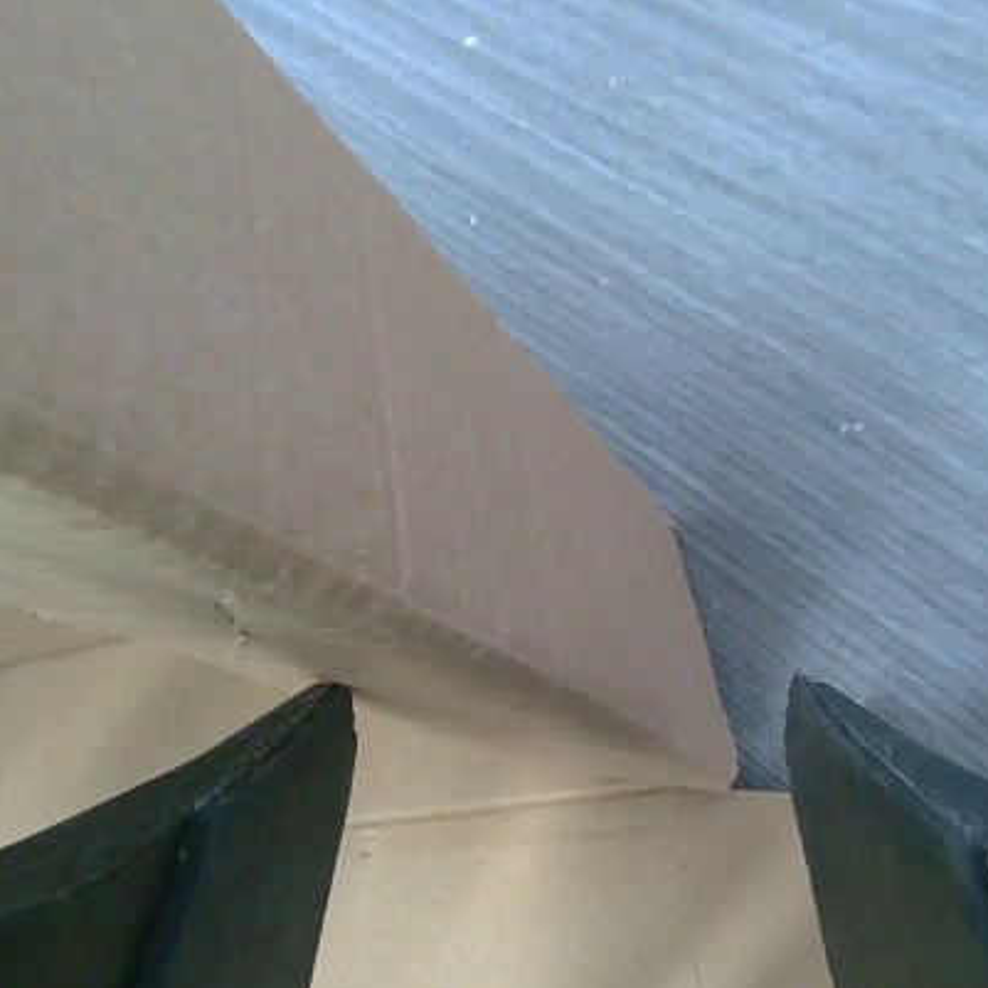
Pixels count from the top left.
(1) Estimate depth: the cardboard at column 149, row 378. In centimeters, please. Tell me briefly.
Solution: Estimated at 7.5 centimetres.
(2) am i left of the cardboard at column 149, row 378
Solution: No
